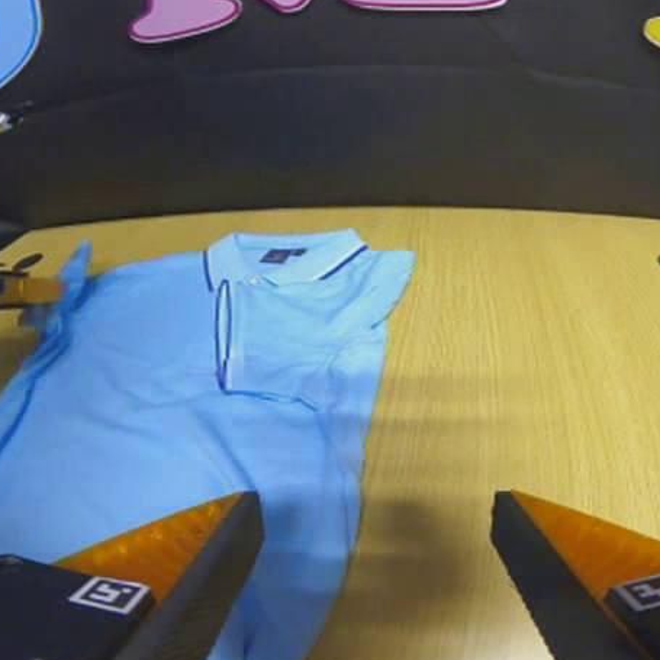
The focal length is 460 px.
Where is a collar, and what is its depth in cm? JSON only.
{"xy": [245, 256], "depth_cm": 50.5}
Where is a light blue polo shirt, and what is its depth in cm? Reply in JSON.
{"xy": [187, 398], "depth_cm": 33.7}
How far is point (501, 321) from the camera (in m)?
0.409
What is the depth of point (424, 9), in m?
0.391
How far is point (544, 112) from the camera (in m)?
0.483
